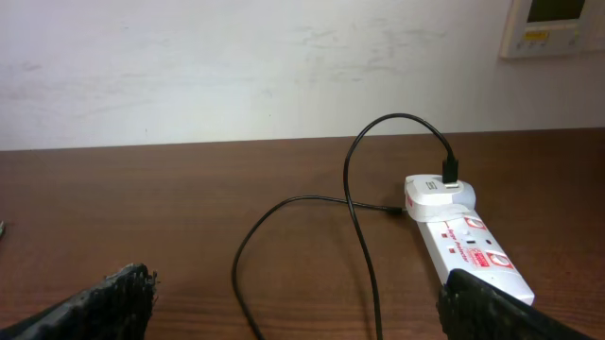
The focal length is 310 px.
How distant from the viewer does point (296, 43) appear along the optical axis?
54.8 centimetres

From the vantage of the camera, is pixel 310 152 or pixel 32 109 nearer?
pixel 310 152

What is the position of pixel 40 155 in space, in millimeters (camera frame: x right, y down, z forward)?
(-548, -29, 641)

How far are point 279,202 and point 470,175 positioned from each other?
29.6 cm

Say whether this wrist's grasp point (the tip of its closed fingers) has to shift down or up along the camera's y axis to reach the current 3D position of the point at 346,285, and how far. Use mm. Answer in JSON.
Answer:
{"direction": "down", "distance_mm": 81}

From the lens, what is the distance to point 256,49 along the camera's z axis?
0.55 metres

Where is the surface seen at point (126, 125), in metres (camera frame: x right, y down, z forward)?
(-0.361, -0.092, 0.634)

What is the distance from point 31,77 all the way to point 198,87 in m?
0.33

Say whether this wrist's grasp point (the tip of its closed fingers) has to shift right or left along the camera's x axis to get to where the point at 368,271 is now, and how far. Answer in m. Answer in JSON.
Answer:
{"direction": "right", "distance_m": 0.071}

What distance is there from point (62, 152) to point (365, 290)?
687 mm

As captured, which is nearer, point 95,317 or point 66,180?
point 95,317

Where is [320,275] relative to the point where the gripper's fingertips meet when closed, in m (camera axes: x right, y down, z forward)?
(0.022, 0.075, 0.223)

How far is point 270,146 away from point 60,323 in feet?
1.81

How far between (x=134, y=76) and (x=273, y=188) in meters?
0.36

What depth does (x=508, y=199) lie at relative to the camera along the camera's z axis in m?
0.41

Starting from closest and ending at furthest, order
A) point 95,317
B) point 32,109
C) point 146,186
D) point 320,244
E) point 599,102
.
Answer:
point 95,317 → point 320,244 → point 146,186 → point 599,102 → point 32,109

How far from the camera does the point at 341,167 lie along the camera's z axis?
20.32 inches

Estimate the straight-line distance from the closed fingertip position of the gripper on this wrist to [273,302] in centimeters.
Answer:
21.8

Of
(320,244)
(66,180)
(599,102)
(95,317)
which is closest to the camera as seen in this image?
(95,317)

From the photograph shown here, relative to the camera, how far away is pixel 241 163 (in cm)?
54.9

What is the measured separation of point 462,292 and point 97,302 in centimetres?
9.3

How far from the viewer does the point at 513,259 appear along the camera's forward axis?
0.32 metres

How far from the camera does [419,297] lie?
0.29 m

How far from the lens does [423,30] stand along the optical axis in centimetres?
53.0

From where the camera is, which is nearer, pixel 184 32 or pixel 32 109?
pixel 184 32

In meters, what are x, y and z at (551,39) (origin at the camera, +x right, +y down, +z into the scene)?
(0.433, -0.224, 0.522)

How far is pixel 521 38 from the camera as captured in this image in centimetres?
52.3
